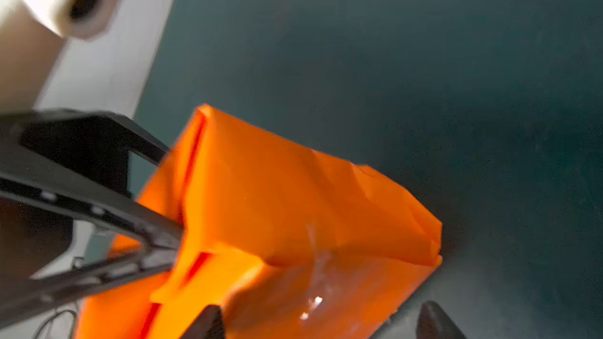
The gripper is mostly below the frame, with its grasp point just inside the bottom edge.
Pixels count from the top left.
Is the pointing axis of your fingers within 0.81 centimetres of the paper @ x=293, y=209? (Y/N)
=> N
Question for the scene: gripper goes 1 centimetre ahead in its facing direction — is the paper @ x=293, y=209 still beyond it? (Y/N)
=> Y
